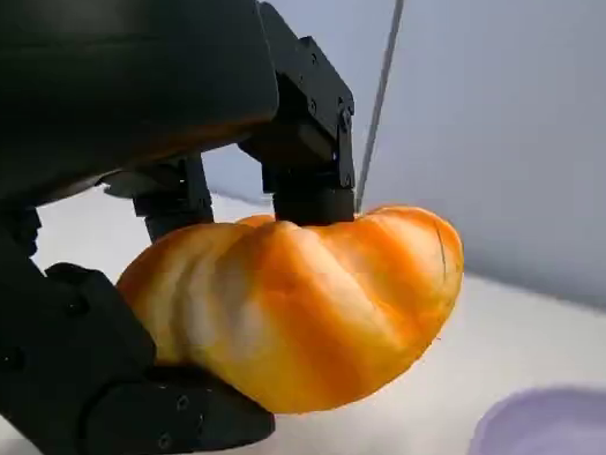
Judging by depth only, is point (247, 176) nearer to the viewer than point (489, 77)?
no

Which object lies further away from the lens, point (4, 435) or point (547, 365)? Tell me briefly.
Of point (4, 435) and point (547, 365), the more remote from the camera is point (547, 365).

What's the z-distance of point (470, 381) from the camera (centimeters)? Tell me briefly.
Point (470, 381) has a depth from the camera of 25.2cm.

Say how far point (547, 365) is from point (489, 77). Give it in centimeters. Tell me briefly.
Point (547, 365) and point (489, 77) sit about 23.2cm from each other.

Point (498, 23) — depth (centimeters)? Tell me briefly.
The camera sees point (498, 23) at a depth of 37.0cm.

Distance of point (247, 172) from camera < 100cm?
yes

